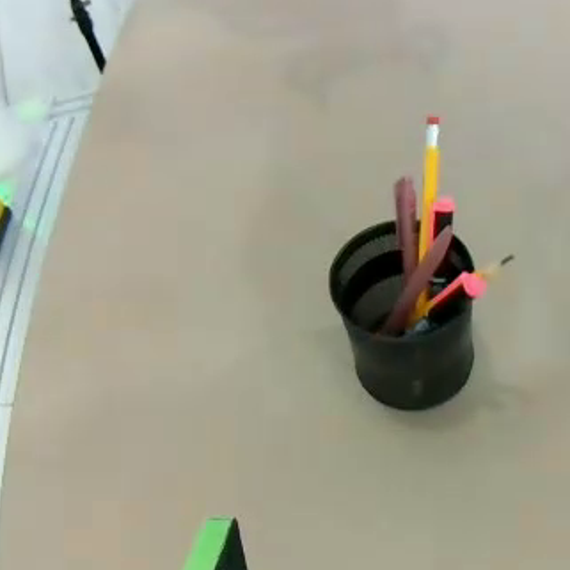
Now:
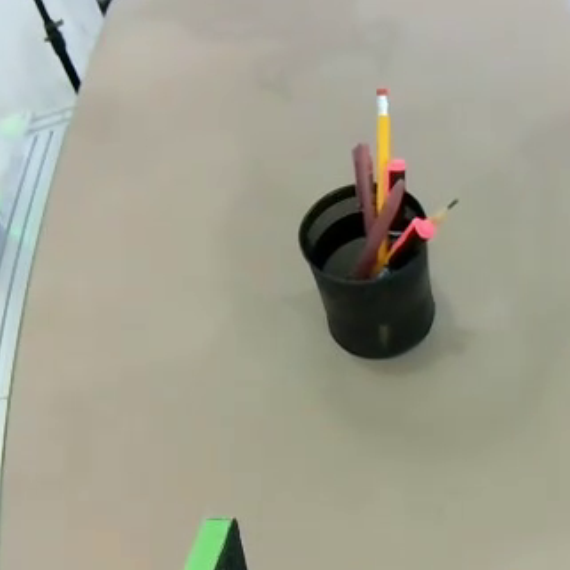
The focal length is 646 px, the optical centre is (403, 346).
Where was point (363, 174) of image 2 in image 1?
[404, 211]
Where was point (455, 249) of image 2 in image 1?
[502, 293]
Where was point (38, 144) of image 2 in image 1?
[57, 131]
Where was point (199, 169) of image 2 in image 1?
[223, 178]
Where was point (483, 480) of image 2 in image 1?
[515, 553]
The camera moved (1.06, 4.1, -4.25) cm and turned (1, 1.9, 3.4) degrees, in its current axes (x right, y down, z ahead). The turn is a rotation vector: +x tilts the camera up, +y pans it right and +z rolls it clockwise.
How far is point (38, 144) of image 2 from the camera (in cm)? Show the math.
Same point in image 1: (57, 131)
Lens distortion: too large to triangulate
Depth by eye ≈ 85.8 cm
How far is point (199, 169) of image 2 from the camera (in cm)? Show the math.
Same point in image 1: (223, 178)
Lens distortion: too large to triangulate
Depth by eye ≈ 58.8 cm
